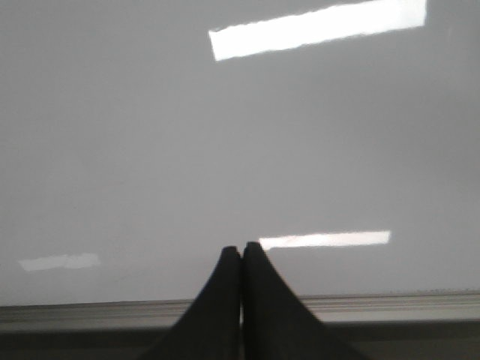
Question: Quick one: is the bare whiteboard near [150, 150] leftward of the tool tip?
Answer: yes

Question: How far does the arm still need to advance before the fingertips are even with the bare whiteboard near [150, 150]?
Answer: The bare whiteboard near [150, 150]: 17.9 cm.

